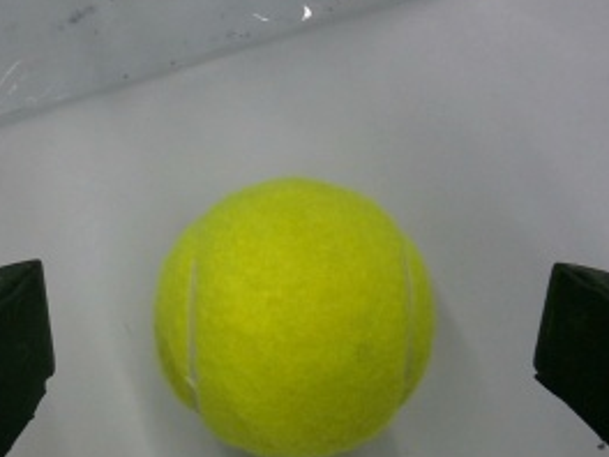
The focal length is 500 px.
distance camera the bright yellow-green tennis ball located at (294, 317)
Don't use digits. -> Four inches.
Estimate how far from the lens point (176, 264) is. Don't use digits. -> Four inches.
Point (74, 169) or point (199, 312): which one is nearer the camera? -> Point (199, 312).
How big is the depth gap between point (102, 116) and point (395, 365)? Don't use digits. -> Three inches.
